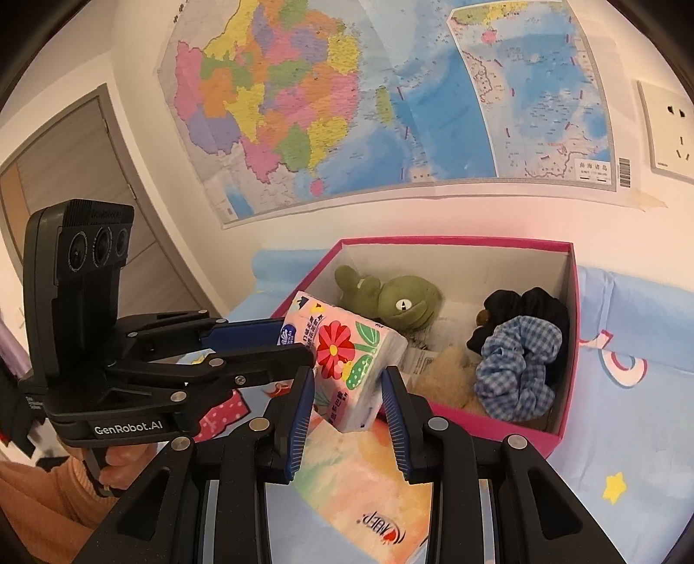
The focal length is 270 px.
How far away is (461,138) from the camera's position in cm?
21.5

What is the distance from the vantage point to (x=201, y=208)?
778 mm

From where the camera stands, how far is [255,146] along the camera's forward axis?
16.15 inches

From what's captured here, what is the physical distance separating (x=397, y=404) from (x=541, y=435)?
0.286ft

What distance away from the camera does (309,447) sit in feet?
0.611

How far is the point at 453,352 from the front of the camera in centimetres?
20.2

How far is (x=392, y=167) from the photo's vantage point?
292 millimetres

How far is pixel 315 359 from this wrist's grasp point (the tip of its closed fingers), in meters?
0.021

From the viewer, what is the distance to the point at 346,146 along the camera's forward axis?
308mm

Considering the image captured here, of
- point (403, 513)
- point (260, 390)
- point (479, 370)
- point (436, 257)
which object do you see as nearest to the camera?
point (403, 513)

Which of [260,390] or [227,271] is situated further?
[227,271]

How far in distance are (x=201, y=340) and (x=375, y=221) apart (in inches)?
11.58

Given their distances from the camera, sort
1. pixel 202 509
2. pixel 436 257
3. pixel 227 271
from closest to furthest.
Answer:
pixel 202 509 < pixel 436 257 < pixel 227 271

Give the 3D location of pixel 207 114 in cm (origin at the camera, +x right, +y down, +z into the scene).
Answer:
(-31.8, -43.0, 42.0)

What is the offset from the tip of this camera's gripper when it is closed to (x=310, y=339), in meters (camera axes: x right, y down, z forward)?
(-0.022, -0.019, 0.010)

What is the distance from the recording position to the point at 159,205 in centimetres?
109.8

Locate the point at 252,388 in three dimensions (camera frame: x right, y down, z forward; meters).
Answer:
(-0.136, 0.116, 0.345)

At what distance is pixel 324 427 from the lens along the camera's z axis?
0.200m

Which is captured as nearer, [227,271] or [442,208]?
[442,208]

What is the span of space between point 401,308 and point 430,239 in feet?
0.261

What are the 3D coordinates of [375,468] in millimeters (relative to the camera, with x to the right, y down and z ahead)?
(18, 109, 156)

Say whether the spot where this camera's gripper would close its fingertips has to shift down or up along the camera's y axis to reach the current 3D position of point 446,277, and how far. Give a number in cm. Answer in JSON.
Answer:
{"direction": "up", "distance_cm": 7.0}

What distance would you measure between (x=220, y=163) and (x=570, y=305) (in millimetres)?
700

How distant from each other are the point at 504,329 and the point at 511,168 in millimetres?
160

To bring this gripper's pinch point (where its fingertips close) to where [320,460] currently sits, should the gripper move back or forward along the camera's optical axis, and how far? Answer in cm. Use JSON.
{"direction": "forward", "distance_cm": 4.4}

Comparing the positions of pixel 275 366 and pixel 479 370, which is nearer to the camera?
pixel 275 366

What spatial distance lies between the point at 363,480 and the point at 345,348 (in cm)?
10.2
